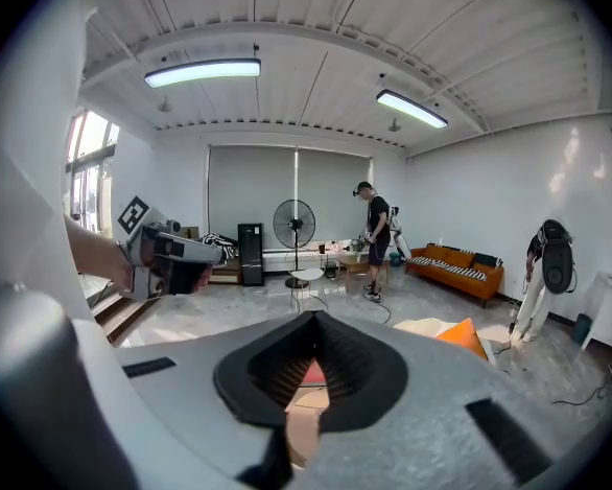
Between the point at (266, 266) and the point at (300, 238), the more distant from the lens is the point at (266, 266).
Between the point at (337, 207) and the point at (311, 289), the more distant from the lens is the point at (337, 207).
Between the point at (369, 300) and the point at (291, 156), the more distant from the lens is the point at (291, 156).
The photo places the point at (265, 100) at a depth of 1.79 m.
Going straight from the point at (369, 300) to the point at (337, 207) covers 2.04 m.
As the crow flies, the point at (291, 156) to the point at (266, 266) is 2.31 m.
